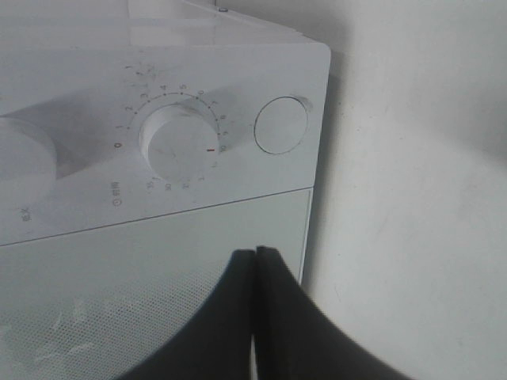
**To make space for a caption beside the dial knob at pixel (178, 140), away from the round button at pixel (280, 128), should the image be padded on the left or right edge?**
left

**Dragging a cursor across the photo from the right edge to the left edge, which would it pass first, the dial knob or the round button at pixel (280, 128)?**
the round button

